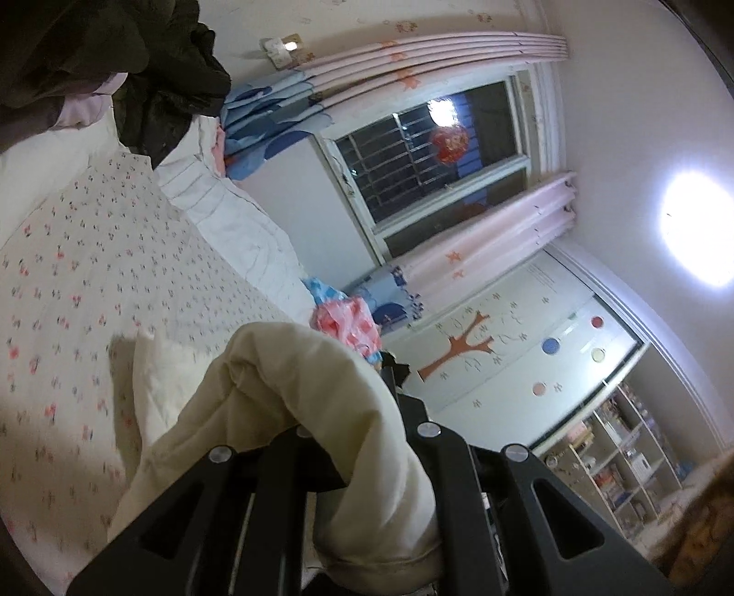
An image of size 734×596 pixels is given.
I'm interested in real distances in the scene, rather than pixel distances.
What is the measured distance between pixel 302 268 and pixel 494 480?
136.8cm

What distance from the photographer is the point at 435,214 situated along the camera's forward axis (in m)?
1.65

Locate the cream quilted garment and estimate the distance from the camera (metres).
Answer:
(294, 367), 0.082 metres

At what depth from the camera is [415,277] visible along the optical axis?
1634mm

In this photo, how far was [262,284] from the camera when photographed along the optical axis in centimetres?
87.3

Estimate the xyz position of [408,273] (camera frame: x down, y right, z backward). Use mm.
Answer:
(-198, 224, -1602)

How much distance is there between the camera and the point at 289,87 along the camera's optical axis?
763 millimetres

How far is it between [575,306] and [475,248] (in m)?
0.99

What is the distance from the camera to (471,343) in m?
1.89

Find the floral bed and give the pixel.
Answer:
[92,257]

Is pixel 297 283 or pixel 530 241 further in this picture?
pixel 530 241

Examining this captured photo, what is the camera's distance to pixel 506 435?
1477 millimetres

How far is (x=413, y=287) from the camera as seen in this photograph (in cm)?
166.9

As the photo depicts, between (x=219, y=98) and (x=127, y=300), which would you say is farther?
(x=219, y=98)

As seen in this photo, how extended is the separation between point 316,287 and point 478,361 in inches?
47.68

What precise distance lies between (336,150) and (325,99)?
371mm

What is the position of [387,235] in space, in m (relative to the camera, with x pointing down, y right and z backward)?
(-0.423, 0.108, -1.611)

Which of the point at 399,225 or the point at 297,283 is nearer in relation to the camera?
the point at 297,283

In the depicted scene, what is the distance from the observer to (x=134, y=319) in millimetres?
282
